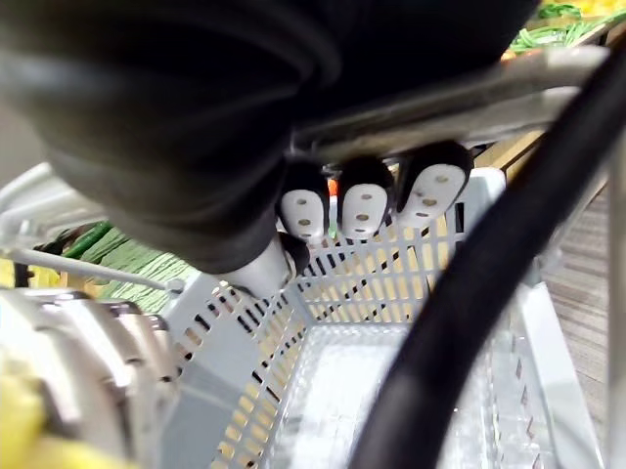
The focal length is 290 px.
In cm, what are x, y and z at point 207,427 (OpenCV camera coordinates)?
(-8.4, 15.6, 25.4)

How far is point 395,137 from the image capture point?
0.08 m

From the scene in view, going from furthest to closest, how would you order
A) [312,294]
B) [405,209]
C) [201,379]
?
1. [312,294]
2. [201,379]
3. [405,209]

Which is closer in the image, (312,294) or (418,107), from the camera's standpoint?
(418,107)

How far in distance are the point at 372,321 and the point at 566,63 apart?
348 millimetres

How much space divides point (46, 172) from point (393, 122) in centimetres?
13.2

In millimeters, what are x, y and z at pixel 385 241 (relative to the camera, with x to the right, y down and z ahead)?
(83, -4, 302)

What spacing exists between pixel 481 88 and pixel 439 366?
2.33 inches

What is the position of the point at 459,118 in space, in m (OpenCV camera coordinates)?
(0.037, -0.030, 0.070)

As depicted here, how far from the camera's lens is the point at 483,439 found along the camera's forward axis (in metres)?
0.28

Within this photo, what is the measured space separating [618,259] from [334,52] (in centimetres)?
9.1

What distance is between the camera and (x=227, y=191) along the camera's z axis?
0.207 ft

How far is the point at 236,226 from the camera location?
0.244 feet

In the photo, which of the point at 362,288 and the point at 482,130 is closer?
the point at 482,130

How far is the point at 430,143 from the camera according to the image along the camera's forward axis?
7.7 cm

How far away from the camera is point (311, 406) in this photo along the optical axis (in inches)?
13.53

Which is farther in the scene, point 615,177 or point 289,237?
point 289,237

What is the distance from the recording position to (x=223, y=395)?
0.28 m

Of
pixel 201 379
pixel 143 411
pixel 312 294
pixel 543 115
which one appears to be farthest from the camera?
pixel 312 294

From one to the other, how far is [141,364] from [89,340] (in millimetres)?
26

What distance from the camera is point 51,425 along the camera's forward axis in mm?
100

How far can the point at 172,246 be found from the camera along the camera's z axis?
0.256 ft

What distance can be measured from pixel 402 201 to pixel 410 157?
0.01 m
